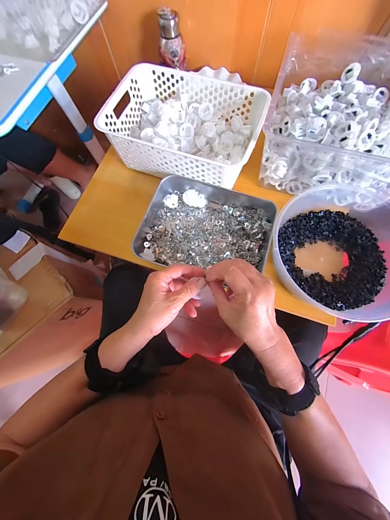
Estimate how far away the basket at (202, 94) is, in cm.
42.6
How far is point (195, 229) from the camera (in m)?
0.382
